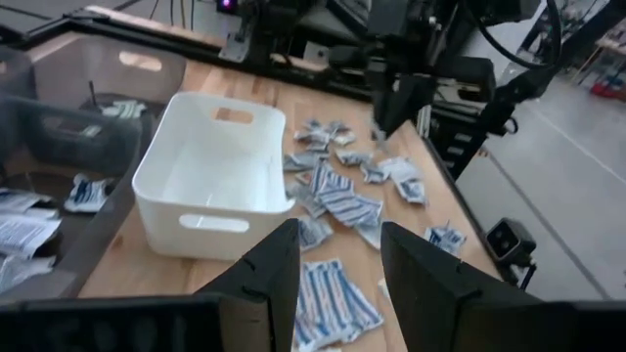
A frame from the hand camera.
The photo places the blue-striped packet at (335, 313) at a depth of 300 mm.
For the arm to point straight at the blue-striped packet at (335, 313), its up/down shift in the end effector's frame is 167 mm down.
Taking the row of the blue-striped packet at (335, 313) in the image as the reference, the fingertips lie above it.
